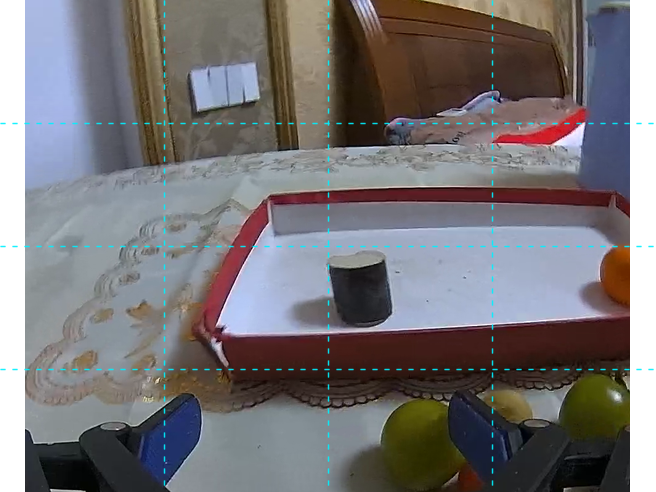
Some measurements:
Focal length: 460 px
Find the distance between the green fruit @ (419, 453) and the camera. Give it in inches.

roughly 5.9 in

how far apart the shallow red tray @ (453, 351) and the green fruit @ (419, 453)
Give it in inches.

roughly 2.5 in

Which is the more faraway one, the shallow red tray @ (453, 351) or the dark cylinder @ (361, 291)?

the dark cylinder

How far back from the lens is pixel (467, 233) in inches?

roughly 14.3 in

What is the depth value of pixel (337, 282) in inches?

roughly 10.1 in

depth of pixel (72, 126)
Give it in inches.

roughly 32.7 in

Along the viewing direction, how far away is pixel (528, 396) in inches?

roughly 7.7 in

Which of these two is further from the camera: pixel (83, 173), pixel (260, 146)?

pixel (260, 146)

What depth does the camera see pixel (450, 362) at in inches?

roughly 8.1 in

